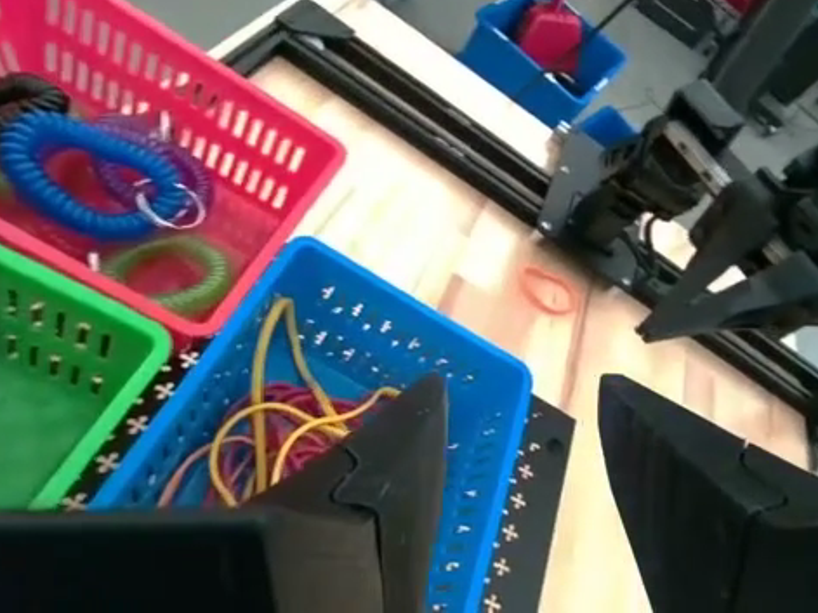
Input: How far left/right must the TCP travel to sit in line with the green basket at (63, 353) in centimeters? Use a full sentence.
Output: Relative to the jaws, the side-to-side position of the green basket at (63, 353) is 14.6 centimetres to the left.
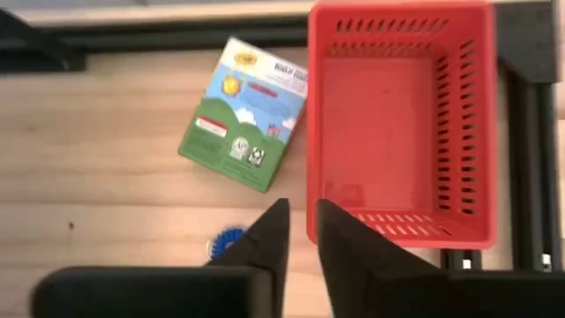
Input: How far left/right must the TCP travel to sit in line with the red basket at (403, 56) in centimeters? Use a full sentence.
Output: Relative to the jaws, the side-to-side position of the red basket is 8.2 centimetres to the right.
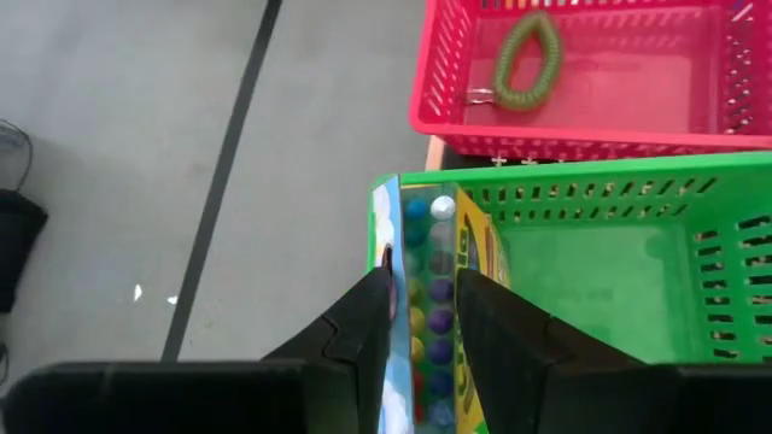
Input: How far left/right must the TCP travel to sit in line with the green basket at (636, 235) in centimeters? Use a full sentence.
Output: Relative to the jaws, the side-to-side position of the green basket is 10.9 centimetres to the right.
